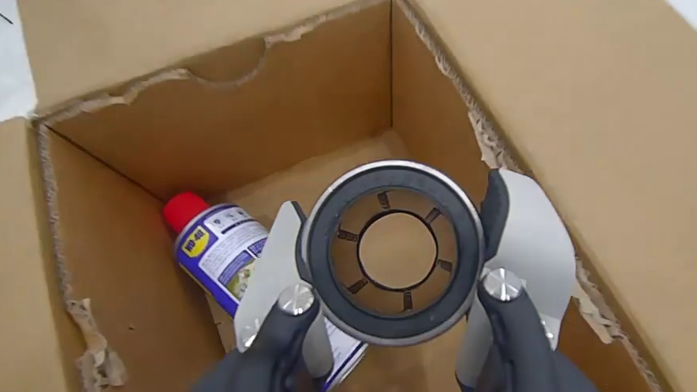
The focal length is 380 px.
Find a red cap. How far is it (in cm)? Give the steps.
Location: (185, 207)
Endpoints: (167, 222), (198, 196)
Size in the image = sqrt((198 - 167)^2 + (222 - 196)^2) = 40 px
Real size ≈ 3.1 cm
Distance = focal length * real size / size in the image = 380 * 3.1 / 40 = 29.4 cm
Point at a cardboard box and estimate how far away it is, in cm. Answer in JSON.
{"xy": [231, 42], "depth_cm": 22.4}
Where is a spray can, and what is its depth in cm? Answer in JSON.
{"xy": [220, 241], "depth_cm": 27.2}
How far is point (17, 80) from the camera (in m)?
0.41
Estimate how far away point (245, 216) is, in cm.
29.4
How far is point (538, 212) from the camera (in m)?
0.10
